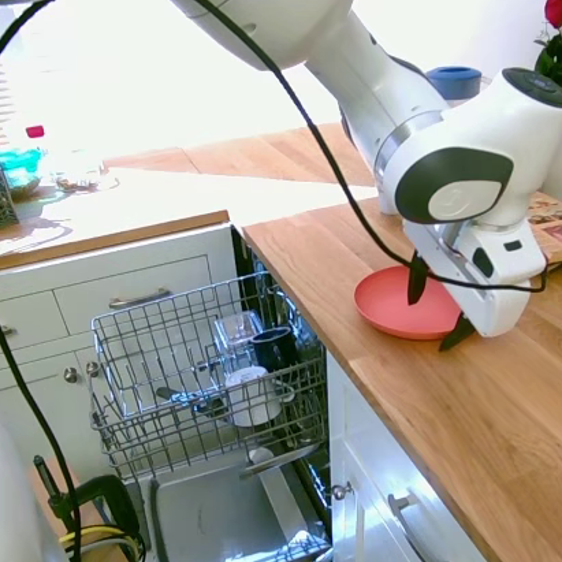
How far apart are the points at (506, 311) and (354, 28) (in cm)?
31.7
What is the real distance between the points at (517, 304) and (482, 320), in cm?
4.4
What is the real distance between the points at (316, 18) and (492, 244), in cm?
31.2
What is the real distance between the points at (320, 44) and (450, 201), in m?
0.19
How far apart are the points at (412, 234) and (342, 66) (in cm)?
26.5
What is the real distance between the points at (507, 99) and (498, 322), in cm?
22.8
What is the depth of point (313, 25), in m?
0.32
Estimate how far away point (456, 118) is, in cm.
45.9
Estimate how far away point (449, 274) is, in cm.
63.3
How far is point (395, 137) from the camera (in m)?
0.48
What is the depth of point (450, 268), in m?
0.63
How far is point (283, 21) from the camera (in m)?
0.31
